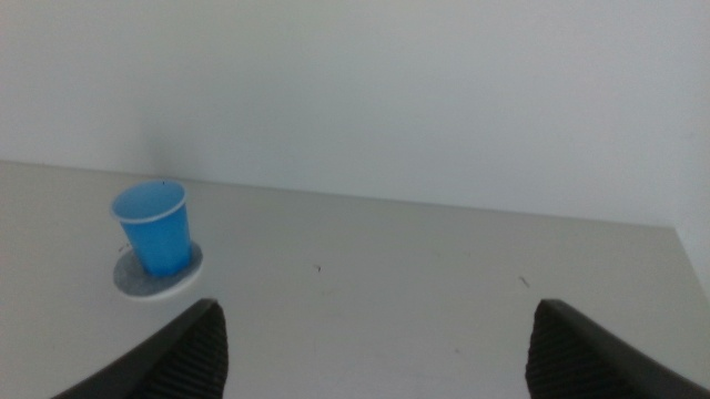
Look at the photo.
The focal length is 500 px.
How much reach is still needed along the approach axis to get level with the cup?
~13.7 inches

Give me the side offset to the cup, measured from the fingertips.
left: 8.1 inches

